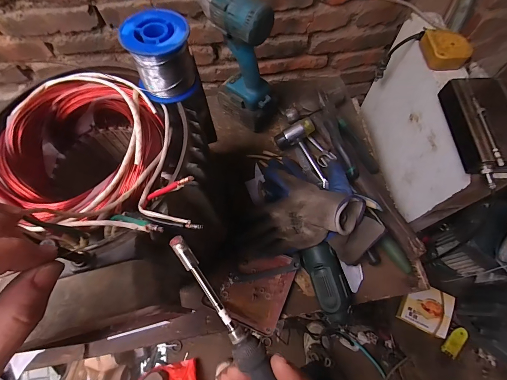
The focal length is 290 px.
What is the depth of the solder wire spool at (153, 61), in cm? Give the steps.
Opposite edges: (157, 8), (157, 102)
True size ≈ 9.5 cm
Apparent size = 102 - 8 = 94 px
Distance from the camera = focal length · true size / apparent size = 290 · 9.5 / 94 = 29.3 cm
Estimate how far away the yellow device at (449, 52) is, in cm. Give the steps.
Opposite edges: (420, 49), (473, 49)
True size ≈ 9.0 cm
Apparent size = 473 - 420 = 53 px
Distance from the camera = focal length · true size / apparent size = 290 · 9.0 / 53 = 49.2 cm
